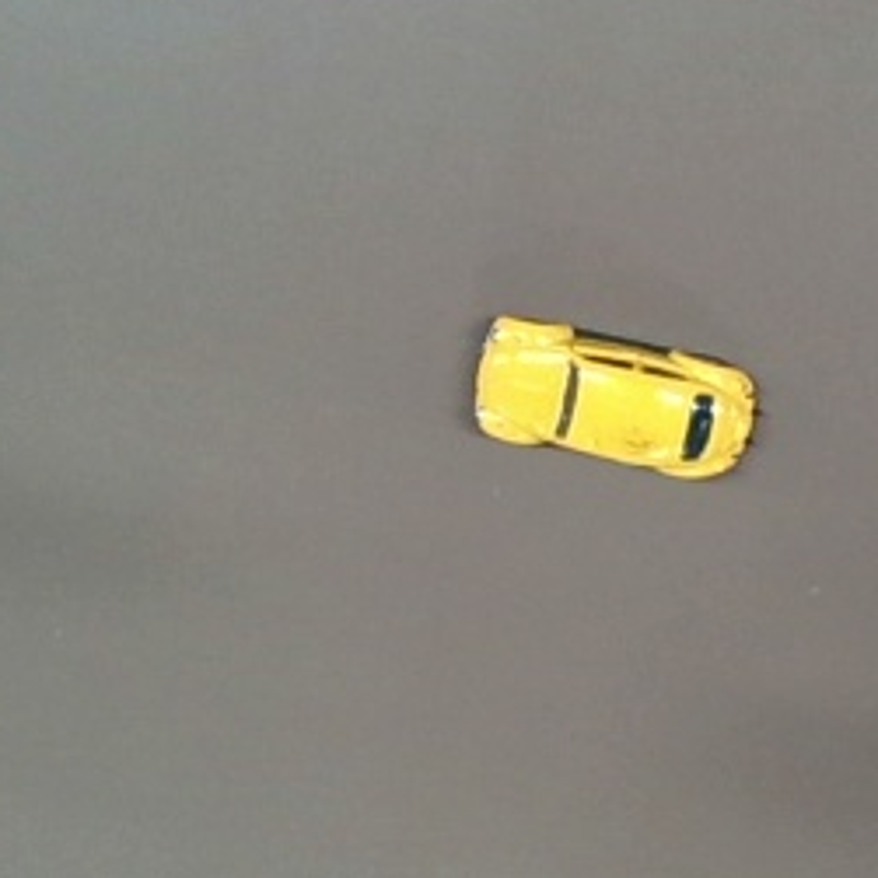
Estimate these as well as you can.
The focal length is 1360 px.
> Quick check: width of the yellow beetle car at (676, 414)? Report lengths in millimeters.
I'd say 44 mm.
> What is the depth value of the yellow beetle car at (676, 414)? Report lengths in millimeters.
That's 500 mm.
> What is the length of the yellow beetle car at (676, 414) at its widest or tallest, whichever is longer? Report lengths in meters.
About 0.11 m.
